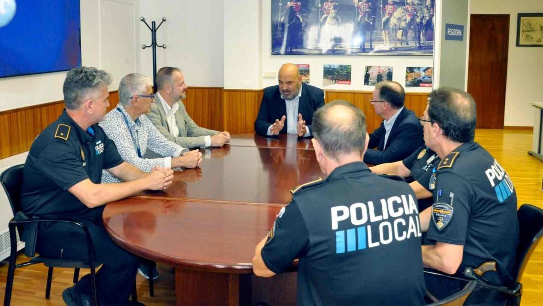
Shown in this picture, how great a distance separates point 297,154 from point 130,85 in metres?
1.25

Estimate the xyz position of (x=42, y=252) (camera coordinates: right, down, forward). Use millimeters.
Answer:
(-1120, 487, 2713)

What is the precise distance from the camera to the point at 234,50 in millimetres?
6715

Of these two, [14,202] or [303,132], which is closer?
[14,202]

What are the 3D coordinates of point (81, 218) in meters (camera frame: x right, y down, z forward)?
(-0.97, 0.33, 2.82)

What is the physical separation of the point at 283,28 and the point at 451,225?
5.06 meters

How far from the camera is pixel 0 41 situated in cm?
412

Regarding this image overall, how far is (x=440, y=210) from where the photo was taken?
203 centimetres

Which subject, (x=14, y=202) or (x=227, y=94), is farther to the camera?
(x=227, y=94)

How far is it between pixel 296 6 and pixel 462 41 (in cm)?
200

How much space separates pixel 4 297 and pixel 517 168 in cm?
681

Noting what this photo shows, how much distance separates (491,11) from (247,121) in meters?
6.76

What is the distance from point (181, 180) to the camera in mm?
3105

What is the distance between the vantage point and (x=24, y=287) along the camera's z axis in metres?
3.58

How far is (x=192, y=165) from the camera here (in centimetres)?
340

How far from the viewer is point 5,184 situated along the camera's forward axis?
2.62m

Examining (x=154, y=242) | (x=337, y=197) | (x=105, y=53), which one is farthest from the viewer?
(x=105, y=53)

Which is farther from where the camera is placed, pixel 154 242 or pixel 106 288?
pixel 106 288

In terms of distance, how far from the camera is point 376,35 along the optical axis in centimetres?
654

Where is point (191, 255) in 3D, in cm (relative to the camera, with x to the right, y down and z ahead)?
(-28, 36, 195)

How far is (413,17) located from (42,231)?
5040 millimetres

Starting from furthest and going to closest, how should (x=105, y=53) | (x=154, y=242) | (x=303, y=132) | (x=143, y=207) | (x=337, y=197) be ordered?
(x=105, y=53) → (x=303, y=132) → (x=143, y=207) → (x=154, y=242) → (x=337, y=197)

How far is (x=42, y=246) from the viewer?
107 inches
